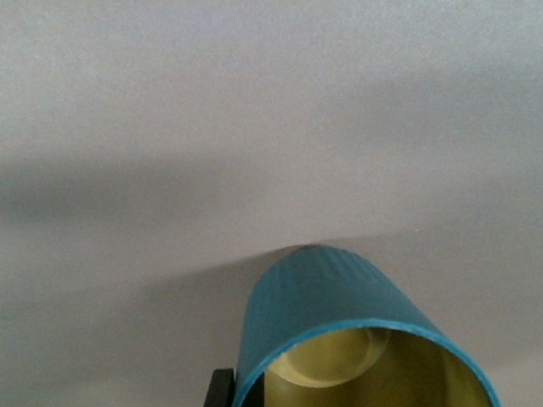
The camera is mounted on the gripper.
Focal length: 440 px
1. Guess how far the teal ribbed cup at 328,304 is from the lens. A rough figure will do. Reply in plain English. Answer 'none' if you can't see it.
Along the camera's viewing axis, the teal ribbed cup at 328,304 is 137 mm out.
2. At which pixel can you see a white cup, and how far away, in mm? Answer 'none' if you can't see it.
none
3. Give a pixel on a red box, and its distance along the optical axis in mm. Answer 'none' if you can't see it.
none
